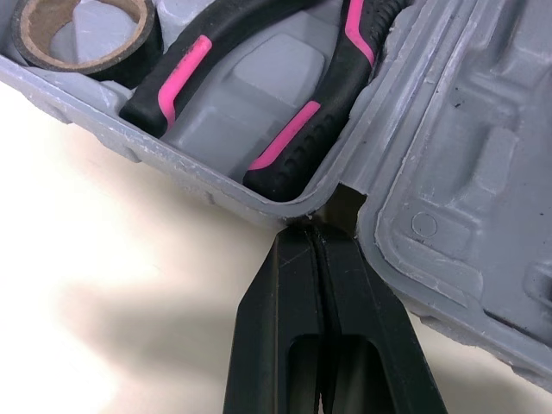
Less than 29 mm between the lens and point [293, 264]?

No

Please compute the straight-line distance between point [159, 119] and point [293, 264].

Roughly 52 mm.

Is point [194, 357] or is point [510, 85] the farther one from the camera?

Point [510, 85], by depth.

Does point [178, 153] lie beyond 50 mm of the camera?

Yes

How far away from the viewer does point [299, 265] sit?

About 69 mm from the camera.

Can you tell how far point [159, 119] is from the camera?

It's about 88 mm away.

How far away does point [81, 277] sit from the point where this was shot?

89 mm or so.

